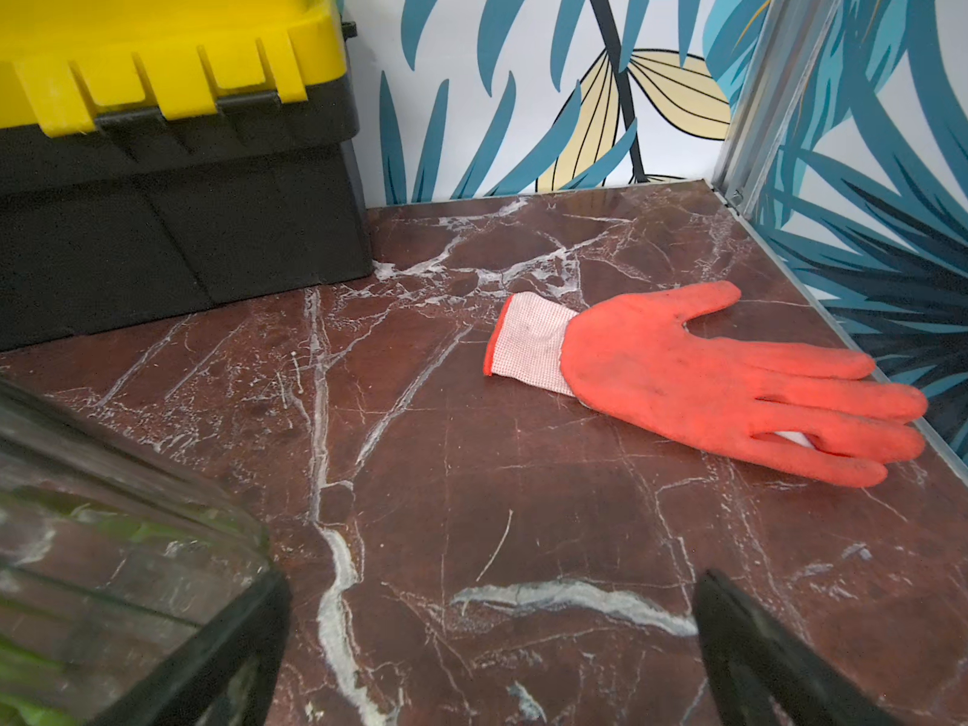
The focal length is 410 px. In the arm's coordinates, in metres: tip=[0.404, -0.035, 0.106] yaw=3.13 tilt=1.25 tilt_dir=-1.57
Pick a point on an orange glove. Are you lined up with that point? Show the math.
Orange glove: at (722, 391)
Where the gripper would land if lowered vertically: (499, 674)
Offset right in the picture ≈ 0.127 m
Offset up in the picture ≈ 0.118 m
Picture right, in the arm's axes = (cos(yaw), sin(yaw)) = (cos(3.13), sin(3.13)) = (-1.000, 0.012)
Picture up, in the arm's axes = (-sin(yaw), cos(yaw)) = (-0.012, -1.000)
Move = offset right × picture right + offset up × picture up = 0.127 × (-1.000, 0.012) + 0.118 × (-0.012, -1.000) = (-0.128, -0.116) m
Goal = tip + move = (0.404, -0.035) + (-0.128, -0.116) = (0.276, -0.151) m
Length of the move = √((-0.128)² + (-0.116)²) = 0.173 m
Lined up (within 0.02 m)? 0.173 ≥ 0.02, so no
